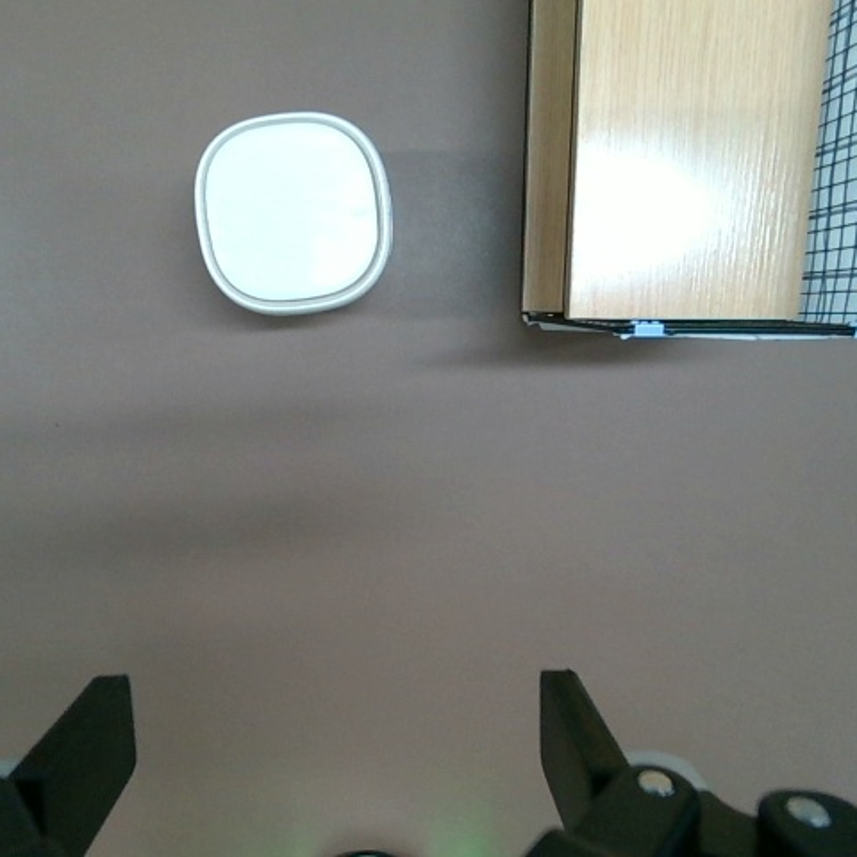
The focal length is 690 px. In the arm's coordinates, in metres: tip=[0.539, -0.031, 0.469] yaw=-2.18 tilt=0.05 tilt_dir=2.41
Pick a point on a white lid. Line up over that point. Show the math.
White lid: at (293, 195)
Where the gripper would land: (381, 394)
Error right in the picture ≈ -0.053 m
Error up in the picture ≈ 0.155 m
Picture right, in the arm's axes = (cos(yaw), sin(yaw)) = (cos(-2.18), sin(-2.18)) = (-0.572, -0.820)
Picture up, in the arm's axes = (-sin(yaw), cos(yaw)) = (0.820, -0.572)
Move = error right × picture right + error up × picture up = -0.053 × (-0.572, -0.820) + 0.155 × (0.820, -0.572) = (0.157, -0.045) m
New position = tip + move = (0.539, -0.031) + (0.157, -0.045) = (0.696, -0.076) m
Length of the move = √(0.157² + (-0.045)²) = 0.163 m
Lined up before moving (within 0.02 m)? 0.163 ≥ 0.02, so no
